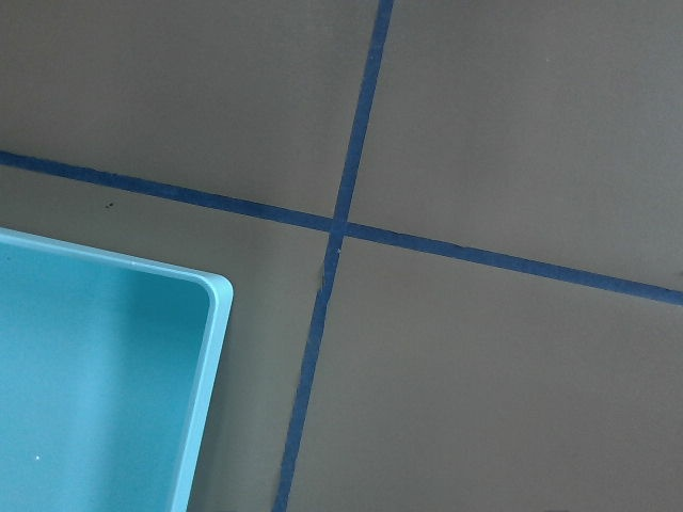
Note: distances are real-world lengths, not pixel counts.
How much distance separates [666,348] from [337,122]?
29.7 cm

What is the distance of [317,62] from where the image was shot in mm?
353

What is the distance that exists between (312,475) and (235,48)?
31.2cm

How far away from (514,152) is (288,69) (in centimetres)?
17.4

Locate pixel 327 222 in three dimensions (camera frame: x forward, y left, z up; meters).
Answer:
(0.356, 0.011, 0.023)

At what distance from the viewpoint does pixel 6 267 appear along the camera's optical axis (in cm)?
34.4

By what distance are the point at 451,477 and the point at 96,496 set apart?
0.256 m

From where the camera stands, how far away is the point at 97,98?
347mm

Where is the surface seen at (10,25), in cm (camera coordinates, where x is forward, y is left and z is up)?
(34.3, 23.3, 16.1)

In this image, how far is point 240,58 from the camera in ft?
1.151

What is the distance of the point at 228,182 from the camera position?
35.2 centimetres

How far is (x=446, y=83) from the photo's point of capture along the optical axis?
35.8cm

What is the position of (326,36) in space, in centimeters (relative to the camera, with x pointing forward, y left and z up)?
(35.3, 1.2, 15.6)

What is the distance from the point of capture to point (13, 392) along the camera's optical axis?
0.346m

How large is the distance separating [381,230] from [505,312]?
10.9cm

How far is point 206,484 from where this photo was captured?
0.356 m

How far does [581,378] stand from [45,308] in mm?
390

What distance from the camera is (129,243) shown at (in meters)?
0.350
